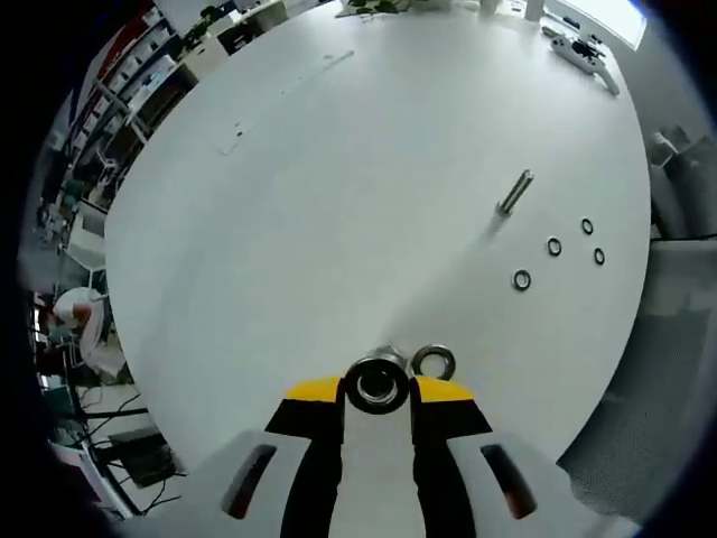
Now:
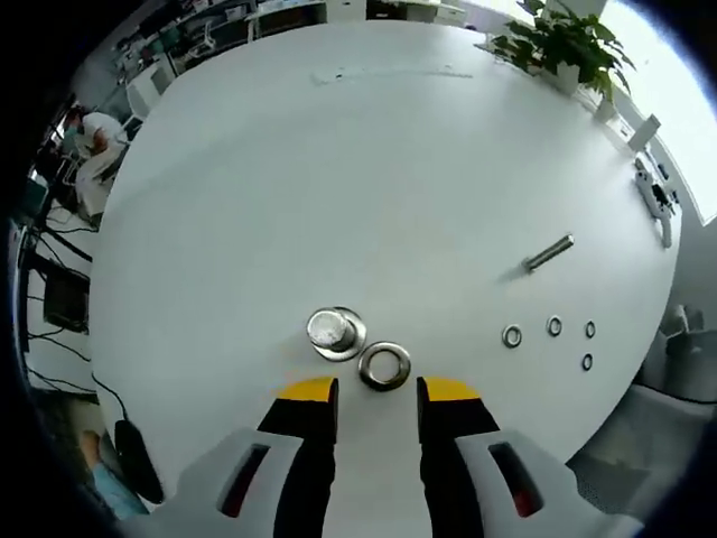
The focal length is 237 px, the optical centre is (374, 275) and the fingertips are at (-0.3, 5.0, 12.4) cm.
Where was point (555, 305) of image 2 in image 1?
[544, 226]
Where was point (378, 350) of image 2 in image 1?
[422, 357]
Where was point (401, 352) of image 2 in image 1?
[441, 348]
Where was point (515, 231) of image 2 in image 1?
[475, 182]
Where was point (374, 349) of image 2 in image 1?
[419, 357]
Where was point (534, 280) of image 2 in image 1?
[515, 216]
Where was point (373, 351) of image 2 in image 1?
[419, 360]
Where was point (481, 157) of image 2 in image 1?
[407, 129]
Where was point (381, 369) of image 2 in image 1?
[433, 370]
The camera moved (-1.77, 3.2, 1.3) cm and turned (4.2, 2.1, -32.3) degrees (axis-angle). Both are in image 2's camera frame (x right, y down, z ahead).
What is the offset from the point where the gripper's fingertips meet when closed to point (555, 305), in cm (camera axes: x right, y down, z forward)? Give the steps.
In image 1: (544, 226)
Lens distortion: too large to triangulate
Depth by eye ≈ 18.1 cm
Right of the camera ≈ 17.6 cm
Down from the camera ≈ 2.9 cm
Offset = (right, down, depth) - fingertips = (17.6, 2.9, 18.1) - (-0.3, 5.0, 12.4) = (17.9, -2.1, 5.7) cm
Between the fingers? no
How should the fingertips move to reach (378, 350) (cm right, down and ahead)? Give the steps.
In image 1: (422, 357)
Lens distortion: too large to triangulate
Depth by eye ≈ 16.0 cm
Right of the camera = (x - centre x) × depth / focal length = (378 - 374) × 16.0 / 237 = 0.3 cm
Down from the camera = (y - centre y) × depth / focal length = (350 - 275) × 16.0 / 237 = 5.1 cm
Offset = (right, down, depth) - fingertips = (0.3, 5.1, 16.0) - (-0.3, 5.0, 12.4) = (0.6, 0.1, 3.6) cm
Between the fingers? no
